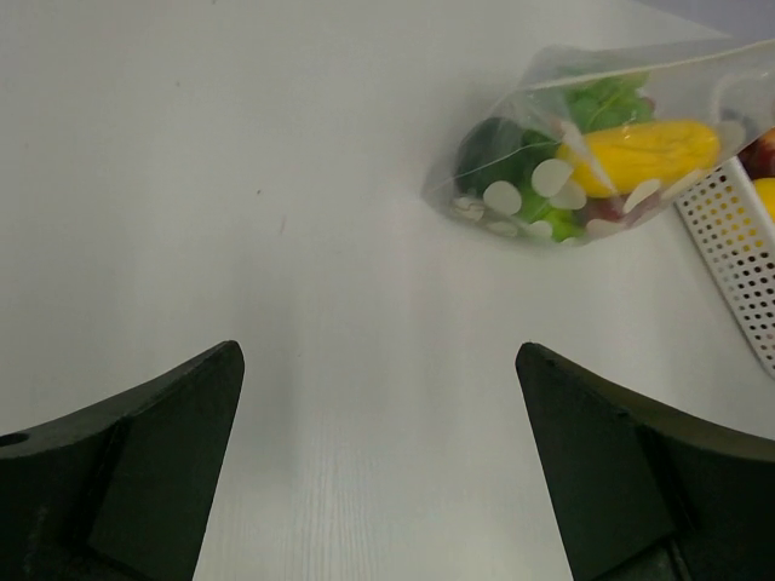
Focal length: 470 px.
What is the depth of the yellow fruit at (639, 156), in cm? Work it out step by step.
Actual size ≈ 4.0 cm
Endpoints: (633, 125), (644, 181)
Apparent size = √((644 − 633)² + (181 − 125)²) = 57 px
Distance from the camera = focal length × actual size ÷ apparent size = 470 × 4.0 ÷ 57 = 33.0 cm
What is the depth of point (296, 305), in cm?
34.2
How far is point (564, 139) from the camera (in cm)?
31.5
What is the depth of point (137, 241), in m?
0.318
